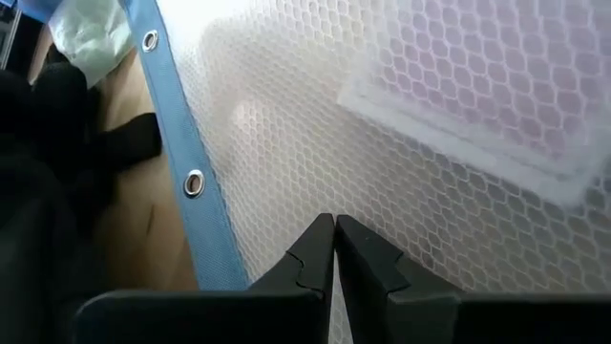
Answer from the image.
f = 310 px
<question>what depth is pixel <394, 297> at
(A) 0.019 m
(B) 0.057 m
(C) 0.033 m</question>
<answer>B</answer>
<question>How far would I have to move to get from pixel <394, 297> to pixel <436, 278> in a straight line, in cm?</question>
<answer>1.2 cm.</answer>
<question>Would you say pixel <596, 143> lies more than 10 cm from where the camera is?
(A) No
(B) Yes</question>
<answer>A</answer>
